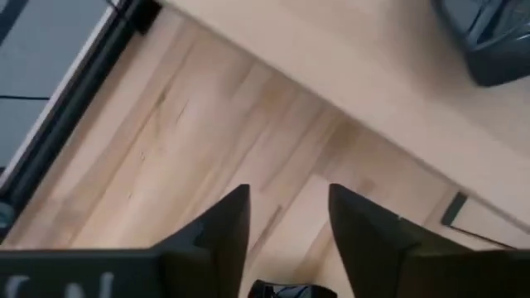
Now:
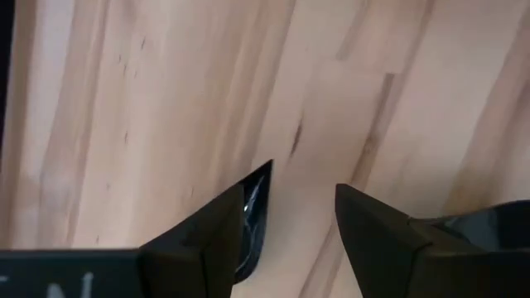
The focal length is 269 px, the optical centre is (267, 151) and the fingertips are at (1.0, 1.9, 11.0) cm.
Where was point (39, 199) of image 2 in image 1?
[56, 216]
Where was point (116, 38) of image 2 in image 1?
[144, 142]
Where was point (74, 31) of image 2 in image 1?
[120, 128]
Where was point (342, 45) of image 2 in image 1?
[262, 185]
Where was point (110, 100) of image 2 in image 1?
[128, 173]
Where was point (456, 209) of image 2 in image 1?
[298, 277]
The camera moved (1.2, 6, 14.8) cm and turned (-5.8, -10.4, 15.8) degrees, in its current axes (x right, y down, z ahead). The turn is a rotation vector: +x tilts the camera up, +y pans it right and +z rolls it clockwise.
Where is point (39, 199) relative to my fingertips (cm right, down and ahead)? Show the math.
In image 1: (56, 216)
Lens distortion: small
Corrected for the turn = (56, 216) rotated by (5.8, 10.4, -15.8) degrees = (147, 224)
Disparity in x = 147 - 39 = 108 px
Pixels from centre = 147 - 267 = -120 px
Depth = (focal length × move right - pixels from centre × move ahead) / disparity = (269 × 1.2 - (-120) × 14.8) / 108 = (322.8 - (-1776)) / 108 = 2098.8 / 108 = 19.4 cm
Right of the camera ≈ -16.7 cm
Down from the camera ≈ 3.5 cm
From the fingertips = (right, down, depth) - fingertips = (-16.7, 3.5, 19.4) - (1.0, 1.9, 11.0) = (-17.7, 1.6, 8.4) cm
Between the fingers? no
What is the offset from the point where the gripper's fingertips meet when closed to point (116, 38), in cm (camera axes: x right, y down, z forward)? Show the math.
In image 1: (144, 142)
Lens distortion: small
Corrected for the turn = (144, 142) rotated by (5.8, 10.4, -15.8) degrees = (197, 142)
Disparity in y = 142 - 38 = 104 px
Pixels from centre = 142 - 151 = -9 px
Depth = (focal length × move down - pixels from centre × move ahead) / disparity = (269 × 6 - (-9) × 14.8) / 104 = (1614 - (-133.2)) / 104 = 1747.2 / 104 = 16.8 cm
Right of the camera ≈ -9.6 cm
Down from the camera ≈ -7.1 cm
From the fingertips = (right, down, depth) - fingertips = (-9.6, -7.1, 16.8) - (1.0, 1.9, 11.0) = (-10.6, -9.0, 5.8) cm
Between the fingers? no
